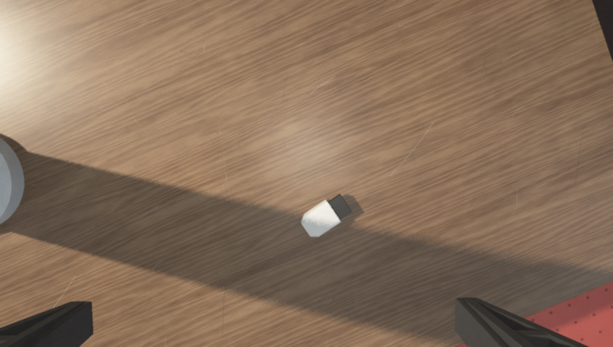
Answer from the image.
### With respect to the gripper, is the plug located on the left or on the right?
Right

### Is the gap between the fingertips and the point at (267, 120) smaller than 0.2m?
No

### how much sideways and how much vertical for the gripper to target the point at (460, 5)
I need it in m.
0.139m to the right, then 0.163m up

### how much further does the gripper need to advance to be level with the plug
I need it in m.
0.244m

### How far do the arm's fingertips sit from the point at (283, 186) in m?
0.257m

### What is the remaining forward travel for the fingers to reach the point at (460, 5) in m?
0.255m

